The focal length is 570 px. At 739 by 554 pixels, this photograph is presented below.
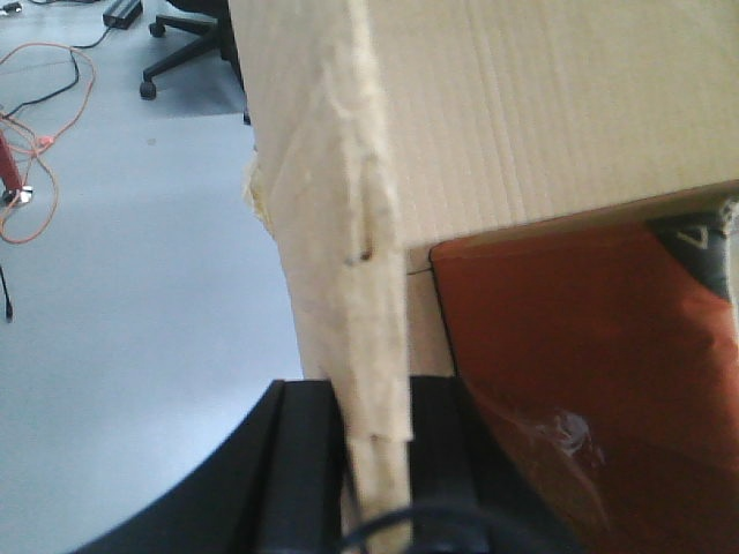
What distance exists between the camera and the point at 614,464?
215 mm

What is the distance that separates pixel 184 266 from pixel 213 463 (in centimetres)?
117.5

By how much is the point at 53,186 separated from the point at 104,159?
0.12 m

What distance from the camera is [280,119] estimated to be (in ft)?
0.43

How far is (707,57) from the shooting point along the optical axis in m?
0.31

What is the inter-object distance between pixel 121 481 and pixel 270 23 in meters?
1.10

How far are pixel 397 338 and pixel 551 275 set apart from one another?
0.14 meters

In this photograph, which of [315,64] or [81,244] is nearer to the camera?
[315,64]

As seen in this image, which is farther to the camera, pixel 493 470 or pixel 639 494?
pixel 639 494

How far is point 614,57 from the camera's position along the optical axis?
11.67 inches

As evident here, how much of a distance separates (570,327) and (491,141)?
11.6 centimetres

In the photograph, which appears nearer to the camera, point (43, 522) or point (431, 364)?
point (431, 364)

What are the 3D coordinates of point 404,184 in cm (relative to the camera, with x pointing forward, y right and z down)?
(27.9, 2.3, -3.3)

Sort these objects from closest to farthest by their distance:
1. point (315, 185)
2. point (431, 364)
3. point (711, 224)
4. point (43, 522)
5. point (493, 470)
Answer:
point (493, 470) → point (315, 185) → point (711, 224) → point (431, 364) → point (43, 522)

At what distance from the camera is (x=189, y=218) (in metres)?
1.27

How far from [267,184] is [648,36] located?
0.24 meters

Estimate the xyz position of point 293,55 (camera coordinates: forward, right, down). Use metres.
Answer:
(0.111, -0.012, -0.038)

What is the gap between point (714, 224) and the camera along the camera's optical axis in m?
0.15

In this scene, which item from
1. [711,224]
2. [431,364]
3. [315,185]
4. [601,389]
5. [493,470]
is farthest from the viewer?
[431,364]

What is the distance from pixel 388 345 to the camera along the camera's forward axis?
84mm

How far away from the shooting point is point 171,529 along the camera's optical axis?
0.221 ft

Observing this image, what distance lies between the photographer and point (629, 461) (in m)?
0.21

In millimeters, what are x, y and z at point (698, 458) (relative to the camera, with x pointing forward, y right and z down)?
(178, 106, 64)
